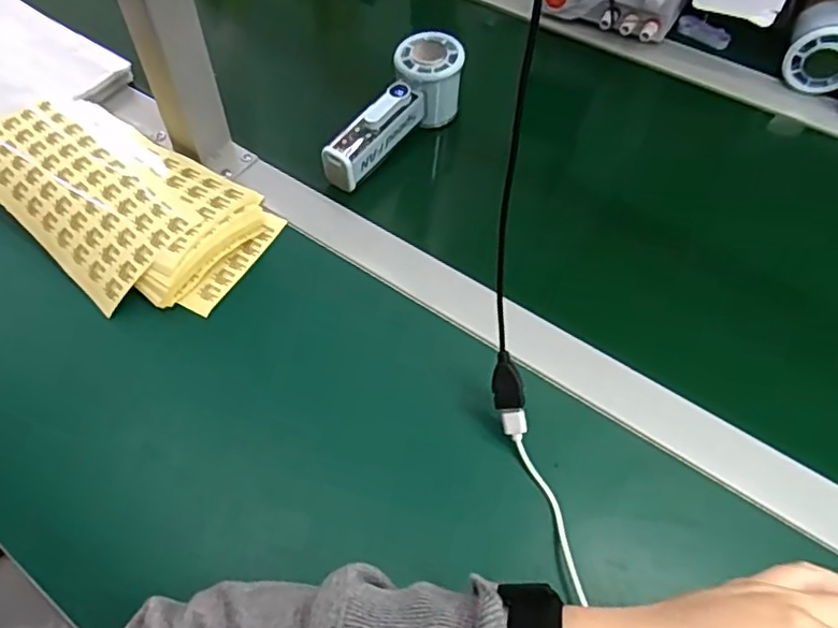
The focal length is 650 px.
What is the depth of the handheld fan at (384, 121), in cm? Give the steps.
Opposite edges: (456, 38), (344, 192)
True size ≈ 15.8 cm
Size in pixels = √((456 - 344)² + (192 - 38)²) = 190 px
Distance from the camera = focal length · true size / size in pixels = 650 · 15.8 / 190 = 54.1 cm
